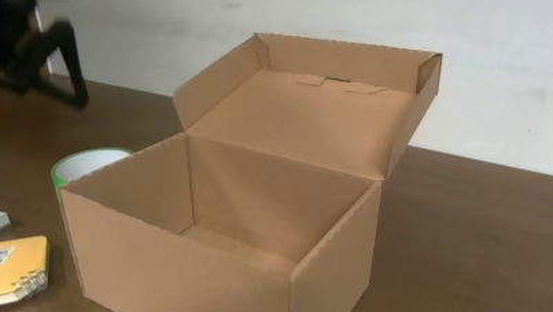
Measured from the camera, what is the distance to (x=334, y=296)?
0.292 meters

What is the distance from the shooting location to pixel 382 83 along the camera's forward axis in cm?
42.5

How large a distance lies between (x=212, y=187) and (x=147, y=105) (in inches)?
17.38

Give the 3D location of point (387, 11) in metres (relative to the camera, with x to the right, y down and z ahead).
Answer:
(0.143, -0.184, 0.584)

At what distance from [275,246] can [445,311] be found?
154 mm

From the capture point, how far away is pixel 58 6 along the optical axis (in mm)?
922

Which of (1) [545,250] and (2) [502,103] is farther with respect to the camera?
(2) [502,103]

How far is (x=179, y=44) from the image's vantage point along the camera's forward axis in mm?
792

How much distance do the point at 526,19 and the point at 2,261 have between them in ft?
1.920

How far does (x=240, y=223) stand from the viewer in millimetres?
419

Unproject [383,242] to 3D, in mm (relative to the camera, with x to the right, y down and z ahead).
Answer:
(103, 84, 424)

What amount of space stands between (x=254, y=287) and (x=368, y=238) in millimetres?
123

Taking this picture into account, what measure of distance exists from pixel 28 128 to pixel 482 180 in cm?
66.8

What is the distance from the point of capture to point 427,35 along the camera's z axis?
56.8 cm

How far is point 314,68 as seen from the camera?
1.518 feet

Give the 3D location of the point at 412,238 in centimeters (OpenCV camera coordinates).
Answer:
(13.4, 8.1, 43.0)

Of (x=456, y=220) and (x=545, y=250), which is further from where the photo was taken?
(x=456, y=220)

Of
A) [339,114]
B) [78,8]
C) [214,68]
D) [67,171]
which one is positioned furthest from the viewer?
[78,8]

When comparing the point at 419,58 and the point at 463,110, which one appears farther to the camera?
the point at 463,110

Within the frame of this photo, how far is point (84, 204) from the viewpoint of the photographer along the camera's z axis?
0.979 ft

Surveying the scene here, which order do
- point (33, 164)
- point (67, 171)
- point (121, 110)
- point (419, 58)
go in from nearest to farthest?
point (419, 58)
point (67, 171)
point (33, 164)
point (121, 110)

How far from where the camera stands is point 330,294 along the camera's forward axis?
0.925 feet

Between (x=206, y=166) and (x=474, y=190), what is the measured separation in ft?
1.032
